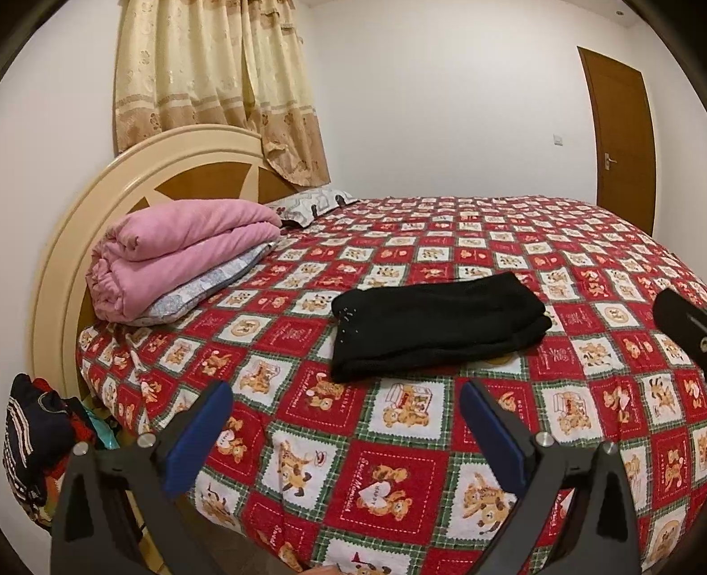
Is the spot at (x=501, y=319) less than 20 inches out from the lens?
yes
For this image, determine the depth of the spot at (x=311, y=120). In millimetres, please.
1671 millimetres
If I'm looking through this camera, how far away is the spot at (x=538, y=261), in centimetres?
55.6 centimetres
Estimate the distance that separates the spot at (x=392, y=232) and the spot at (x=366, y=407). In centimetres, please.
66.6 centimetres
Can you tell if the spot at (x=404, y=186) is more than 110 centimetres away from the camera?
yes
